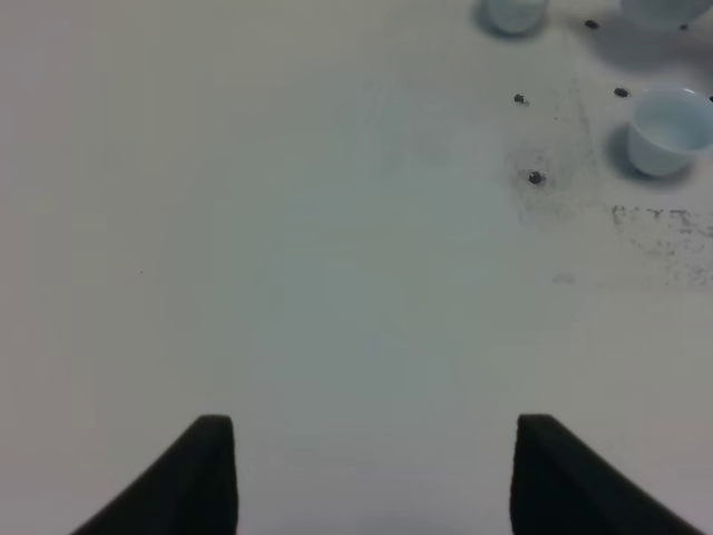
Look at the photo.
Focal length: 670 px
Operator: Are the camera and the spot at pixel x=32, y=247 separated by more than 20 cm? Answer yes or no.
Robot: yes
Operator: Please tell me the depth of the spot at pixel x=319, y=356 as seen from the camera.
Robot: 37.6 cm
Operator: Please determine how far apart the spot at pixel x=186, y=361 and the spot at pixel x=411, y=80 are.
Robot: 26.6 cm
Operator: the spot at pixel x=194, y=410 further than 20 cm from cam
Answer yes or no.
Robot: yes
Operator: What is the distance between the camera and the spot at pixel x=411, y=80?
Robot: 50.1 cm
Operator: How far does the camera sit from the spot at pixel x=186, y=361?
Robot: 37.1 cm
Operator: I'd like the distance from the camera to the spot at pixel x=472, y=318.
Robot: 39.4 cm
